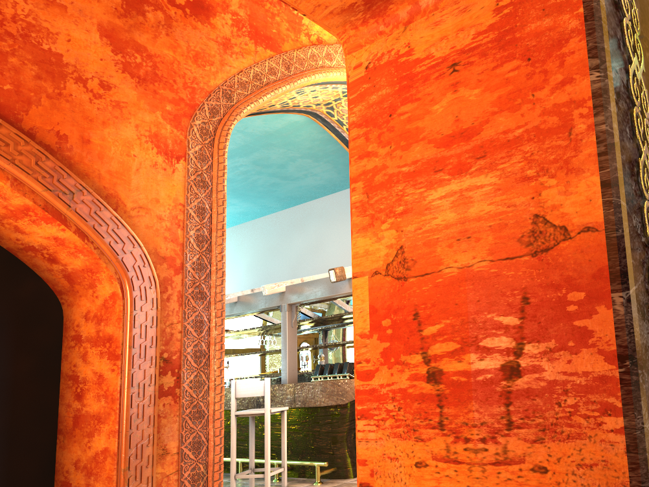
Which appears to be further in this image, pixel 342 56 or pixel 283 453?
pixel 283 453

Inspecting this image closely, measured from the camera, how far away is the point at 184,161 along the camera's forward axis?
14.3ft

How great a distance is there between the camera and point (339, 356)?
9130 mm

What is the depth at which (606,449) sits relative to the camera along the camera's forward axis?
143 cm

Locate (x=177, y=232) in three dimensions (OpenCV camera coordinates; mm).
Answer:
(-991, -64, 4229)

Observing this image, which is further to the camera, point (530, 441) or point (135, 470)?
point (135, 470)

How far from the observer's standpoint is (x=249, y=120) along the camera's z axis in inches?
286

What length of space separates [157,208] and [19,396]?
1.51 meters

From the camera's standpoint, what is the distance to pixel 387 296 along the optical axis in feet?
7.02

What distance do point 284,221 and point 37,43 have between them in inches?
276

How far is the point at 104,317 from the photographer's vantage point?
400 cm

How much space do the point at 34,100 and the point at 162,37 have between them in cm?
106

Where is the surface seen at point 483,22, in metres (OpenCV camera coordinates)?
(0.56, -0.81, 2.00)

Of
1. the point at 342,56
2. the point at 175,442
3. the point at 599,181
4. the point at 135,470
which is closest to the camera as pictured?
the point at 599,181

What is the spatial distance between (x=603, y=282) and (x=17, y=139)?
335 centimetres

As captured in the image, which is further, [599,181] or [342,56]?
[342,56]

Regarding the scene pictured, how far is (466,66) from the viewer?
80.0 inches

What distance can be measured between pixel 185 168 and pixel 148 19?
1.05 m

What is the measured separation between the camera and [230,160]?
336 inches

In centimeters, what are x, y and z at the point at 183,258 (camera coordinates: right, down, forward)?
(-95, 11, 421)

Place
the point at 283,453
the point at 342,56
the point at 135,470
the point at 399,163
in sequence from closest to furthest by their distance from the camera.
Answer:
the point at 399,163 → the point at 135,470 → the point at 342,56 → the point at 283,453

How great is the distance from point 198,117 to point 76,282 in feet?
4.66

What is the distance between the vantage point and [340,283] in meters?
7.29
